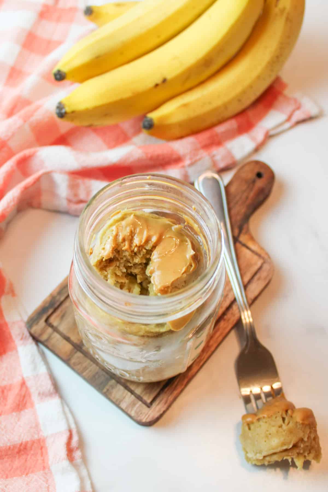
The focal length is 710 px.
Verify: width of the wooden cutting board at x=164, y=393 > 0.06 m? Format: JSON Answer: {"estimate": true}
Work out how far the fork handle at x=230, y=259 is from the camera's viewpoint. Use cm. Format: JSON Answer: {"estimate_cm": 44.0}
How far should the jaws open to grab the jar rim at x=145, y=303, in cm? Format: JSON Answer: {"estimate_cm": 7.3}
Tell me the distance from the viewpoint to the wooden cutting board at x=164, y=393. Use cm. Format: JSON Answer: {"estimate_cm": 40.9}
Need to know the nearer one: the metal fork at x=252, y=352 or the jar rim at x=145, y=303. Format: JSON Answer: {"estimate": "jar rim"}
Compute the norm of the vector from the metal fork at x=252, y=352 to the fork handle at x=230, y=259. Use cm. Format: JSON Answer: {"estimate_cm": 5.9}
